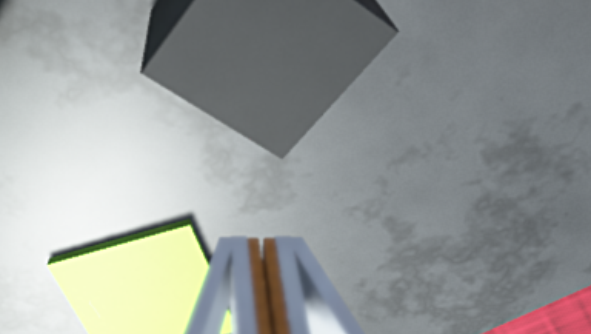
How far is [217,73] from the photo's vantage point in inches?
7.37

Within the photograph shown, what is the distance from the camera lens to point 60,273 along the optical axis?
288mm

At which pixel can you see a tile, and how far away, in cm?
[136,288], 29.9 cm

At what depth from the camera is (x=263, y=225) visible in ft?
0.961

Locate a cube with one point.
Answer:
(262, 26)

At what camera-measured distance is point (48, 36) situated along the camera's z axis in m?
0.228

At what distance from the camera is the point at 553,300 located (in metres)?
0.342
